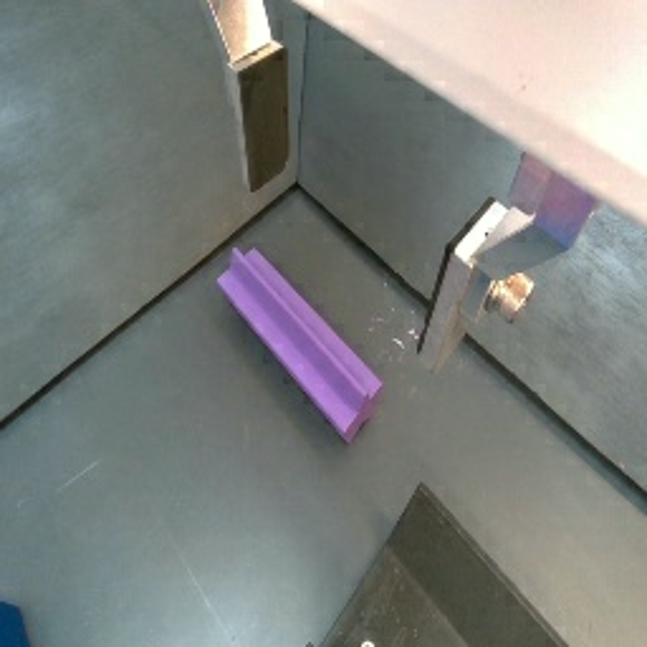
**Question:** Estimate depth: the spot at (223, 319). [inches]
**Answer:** 14.0 inches

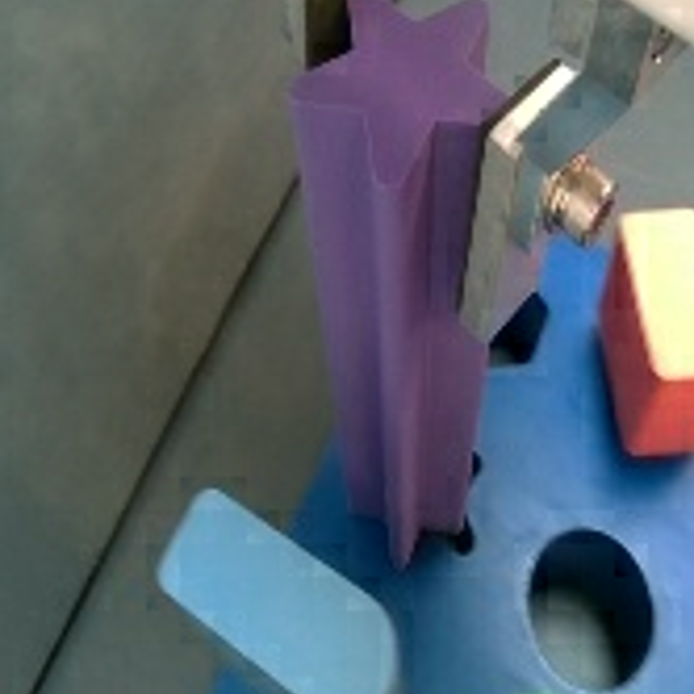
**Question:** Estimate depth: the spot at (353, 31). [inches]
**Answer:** 5.1 inches

